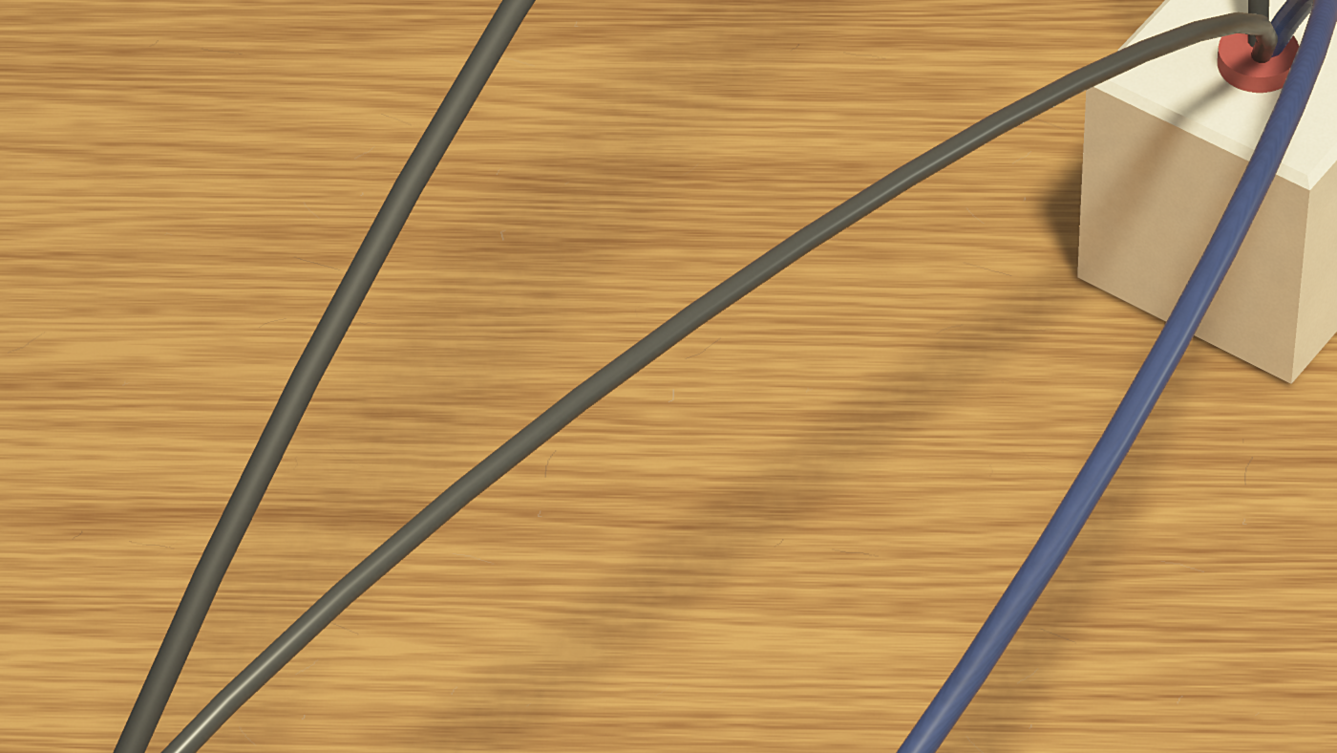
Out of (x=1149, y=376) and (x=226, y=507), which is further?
(x=1149, y=376)

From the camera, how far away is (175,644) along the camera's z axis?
829 mm

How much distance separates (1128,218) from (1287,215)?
1.93 inches

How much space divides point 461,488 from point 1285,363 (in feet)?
1.012

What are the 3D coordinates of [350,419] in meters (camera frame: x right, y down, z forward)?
(-0.075, 0.010, 1.163)

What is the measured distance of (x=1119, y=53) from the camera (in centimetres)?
103.7

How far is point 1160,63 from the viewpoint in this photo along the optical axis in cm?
113.6

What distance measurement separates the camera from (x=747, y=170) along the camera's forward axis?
121.3cm

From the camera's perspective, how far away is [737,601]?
3.682 ft

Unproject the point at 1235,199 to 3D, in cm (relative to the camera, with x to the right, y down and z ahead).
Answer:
(11.5, -3.6, 100.0)

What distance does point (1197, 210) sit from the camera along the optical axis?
113.9cm

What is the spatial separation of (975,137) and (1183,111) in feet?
0.461

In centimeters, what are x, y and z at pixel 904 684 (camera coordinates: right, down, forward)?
(5.3, 6.9, 110.5)

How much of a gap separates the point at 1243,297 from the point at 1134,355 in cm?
3.4

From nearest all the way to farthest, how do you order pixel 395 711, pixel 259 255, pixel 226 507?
pixel 226 507 < pixel 395 711 < pixel 259 255

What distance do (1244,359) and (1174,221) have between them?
4.0 cm

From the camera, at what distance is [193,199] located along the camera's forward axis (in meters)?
1.212

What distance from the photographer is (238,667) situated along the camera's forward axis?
111.4cm

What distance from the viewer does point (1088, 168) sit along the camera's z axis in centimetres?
115.4

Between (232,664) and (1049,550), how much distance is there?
0.811ft

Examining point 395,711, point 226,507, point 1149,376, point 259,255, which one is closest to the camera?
point 226,507

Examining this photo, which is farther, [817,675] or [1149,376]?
[817,675]

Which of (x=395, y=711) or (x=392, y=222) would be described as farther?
(x=395, y=711)
